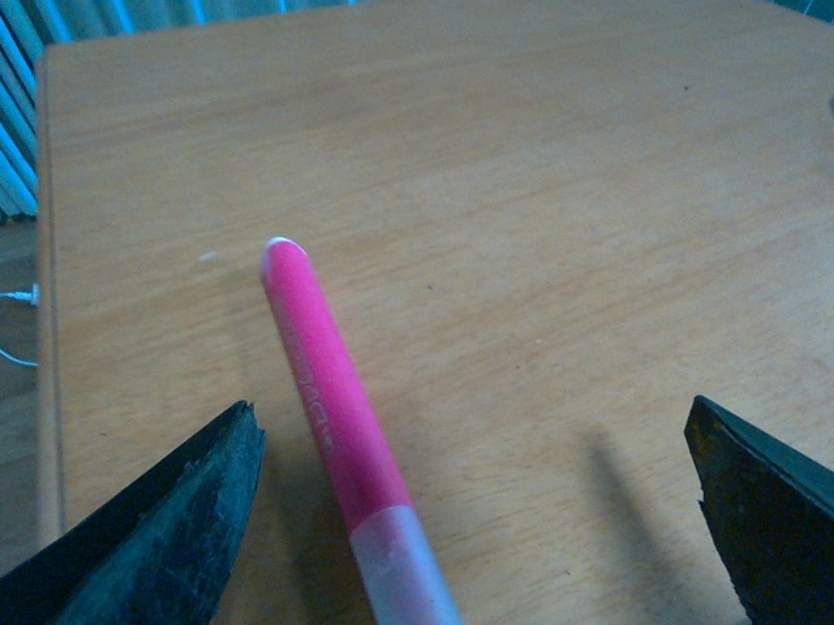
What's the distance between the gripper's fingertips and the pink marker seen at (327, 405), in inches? 1.5 in
